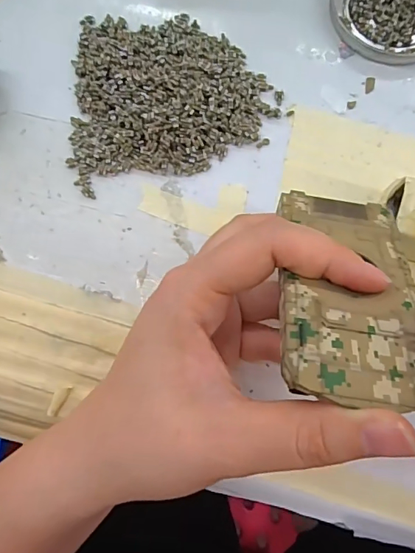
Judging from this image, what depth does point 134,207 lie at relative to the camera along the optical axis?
0.243 metres

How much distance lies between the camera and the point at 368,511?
215 mm

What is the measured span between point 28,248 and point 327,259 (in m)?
0.159

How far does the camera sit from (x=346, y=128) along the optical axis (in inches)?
9.86

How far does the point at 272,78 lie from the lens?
25.7 cm

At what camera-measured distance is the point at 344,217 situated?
190mm

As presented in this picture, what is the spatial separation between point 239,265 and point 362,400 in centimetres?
5.8

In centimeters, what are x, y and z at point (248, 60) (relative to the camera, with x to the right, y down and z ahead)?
(2.4, -12.8, 25.9)

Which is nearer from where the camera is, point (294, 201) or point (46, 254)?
point (294, 201)

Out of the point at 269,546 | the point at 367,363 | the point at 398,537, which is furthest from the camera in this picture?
the point at 269,546

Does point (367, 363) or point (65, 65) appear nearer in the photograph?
point (367, 363)

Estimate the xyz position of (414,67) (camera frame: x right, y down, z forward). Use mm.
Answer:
(123, -124, 258)

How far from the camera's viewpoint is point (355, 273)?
15.7 centimetres

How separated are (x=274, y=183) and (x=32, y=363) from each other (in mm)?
153

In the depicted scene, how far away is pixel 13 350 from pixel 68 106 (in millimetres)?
136

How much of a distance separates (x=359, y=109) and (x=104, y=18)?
0.162m

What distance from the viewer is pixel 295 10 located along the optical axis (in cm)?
27.0

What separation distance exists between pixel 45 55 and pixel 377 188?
20.5cm

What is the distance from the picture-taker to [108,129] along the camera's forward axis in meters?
0.247

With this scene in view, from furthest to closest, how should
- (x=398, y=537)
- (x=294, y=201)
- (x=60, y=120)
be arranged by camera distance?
1. (x=60, y=120)
2. (x=398, y=537)
3. (x=294, y=201)

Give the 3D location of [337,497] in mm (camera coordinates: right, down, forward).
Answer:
(60, 101, 216)

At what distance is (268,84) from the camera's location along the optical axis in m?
0.255

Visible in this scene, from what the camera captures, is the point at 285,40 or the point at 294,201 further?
the point at 285,40
